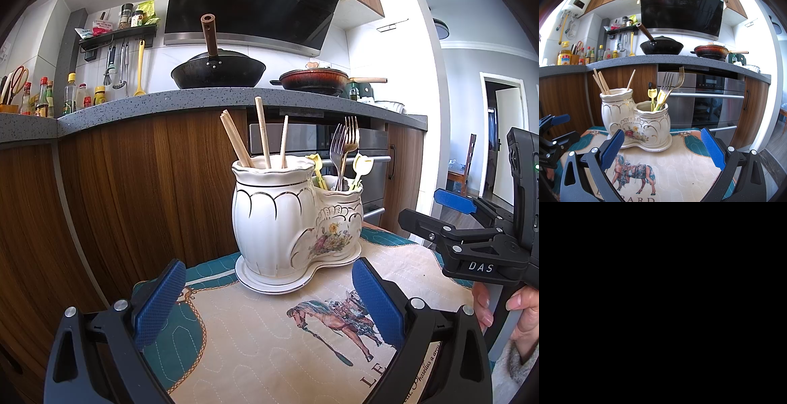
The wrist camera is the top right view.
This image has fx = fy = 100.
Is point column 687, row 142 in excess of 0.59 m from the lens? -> nope
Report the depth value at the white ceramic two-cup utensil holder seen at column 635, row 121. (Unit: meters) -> about 0.20 m
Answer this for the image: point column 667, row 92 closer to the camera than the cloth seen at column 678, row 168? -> nope
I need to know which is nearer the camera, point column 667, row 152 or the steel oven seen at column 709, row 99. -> point column 667, row 152
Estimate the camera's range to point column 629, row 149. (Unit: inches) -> about 9 in
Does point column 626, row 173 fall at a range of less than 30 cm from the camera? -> yep
